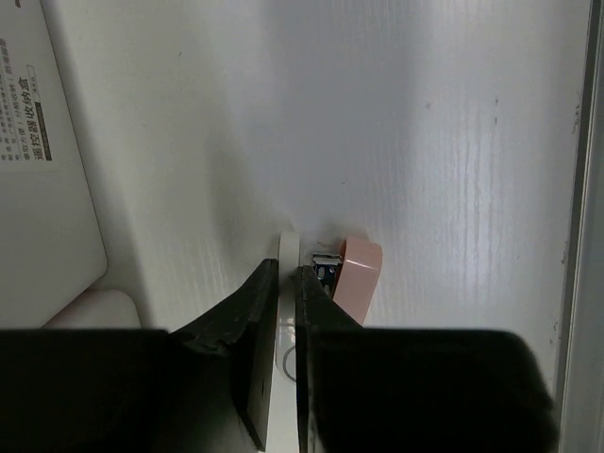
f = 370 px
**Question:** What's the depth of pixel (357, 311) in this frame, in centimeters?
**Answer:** 15.2 centimeters

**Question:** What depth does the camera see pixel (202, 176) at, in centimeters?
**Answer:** 16.1 centimeters

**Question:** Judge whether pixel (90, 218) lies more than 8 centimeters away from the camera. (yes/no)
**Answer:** yes

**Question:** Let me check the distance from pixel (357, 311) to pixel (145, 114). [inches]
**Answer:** 4.7 inches

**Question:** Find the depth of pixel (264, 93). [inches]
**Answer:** 5.9 inches

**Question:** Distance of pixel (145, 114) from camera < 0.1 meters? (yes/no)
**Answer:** no

